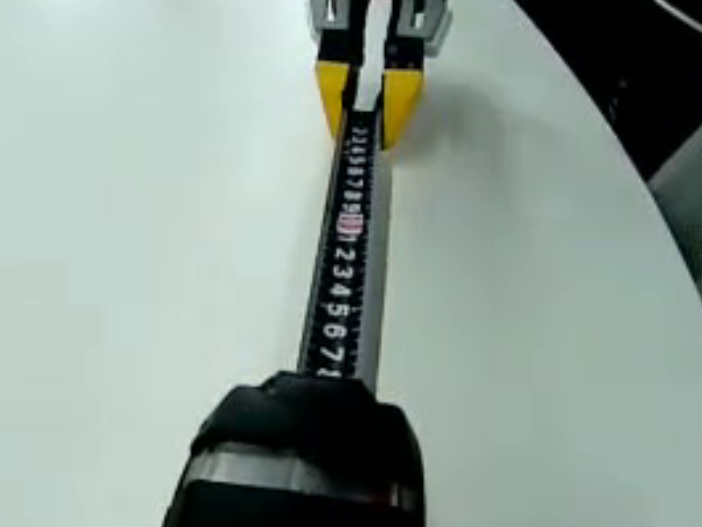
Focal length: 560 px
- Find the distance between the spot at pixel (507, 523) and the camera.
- 16.8cm
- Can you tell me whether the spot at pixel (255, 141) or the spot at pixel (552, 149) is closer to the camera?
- the spot at pixel (255, 141)
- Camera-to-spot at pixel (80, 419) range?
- 17.5cm
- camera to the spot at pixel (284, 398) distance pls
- 9.7cm
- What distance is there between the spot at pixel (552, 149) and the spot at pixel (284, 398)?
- 35.4cm
